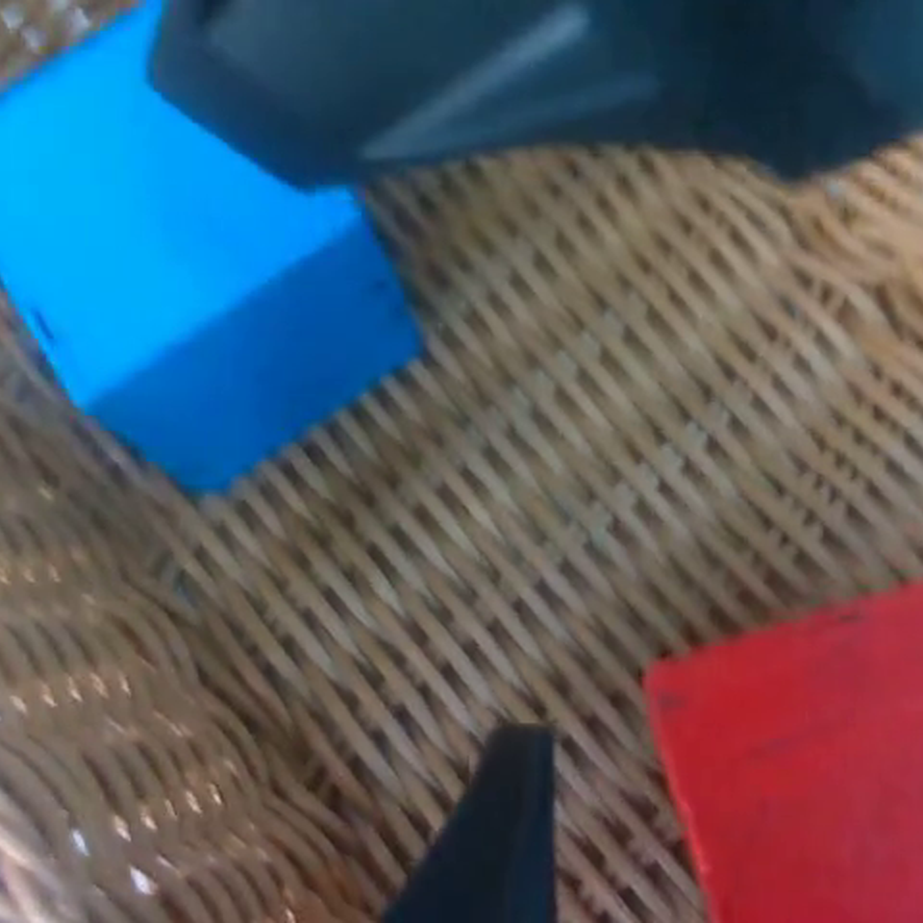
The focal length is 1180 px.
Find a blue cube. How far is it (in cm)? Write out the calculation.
Pixel: (168, 318)
Edge pixels: (58, 59), (299, 432)
Span in pixels = √((299 − 58)² + (432 − 59)²) = 444 px
True span ≈ 7.0 cm
Depth = focal length × true span ÷ span in pixels = 1180 × 7.0 ÷ 444 = 18.6 cm
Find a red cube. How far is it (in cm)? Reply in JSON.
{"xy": [885, 758], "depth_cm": 14.0}
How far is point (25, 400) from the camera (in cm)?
22.5
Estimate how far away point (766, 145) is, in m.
0.088
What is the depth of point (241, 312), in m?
0.173
